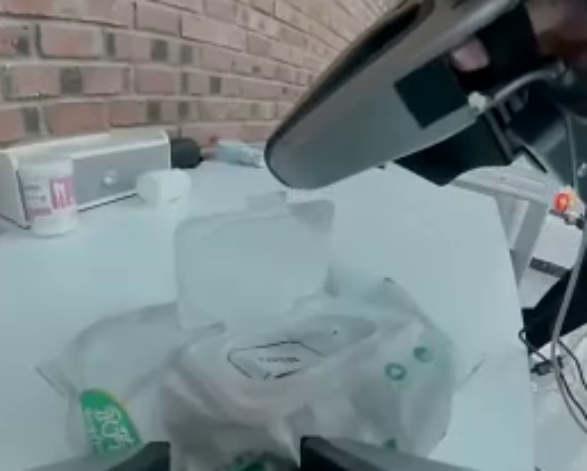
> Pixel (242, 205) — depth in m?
0.454
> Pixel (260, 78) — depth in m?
0.941
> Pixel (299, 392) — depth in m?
0.126
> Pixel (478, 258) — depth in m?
0.393
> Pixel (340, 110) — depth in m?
0.116
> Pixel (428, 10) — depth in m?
0.115
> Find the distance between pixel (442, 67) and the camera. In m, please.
0.099
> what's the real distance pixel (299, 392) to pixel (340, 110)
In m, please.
0.104
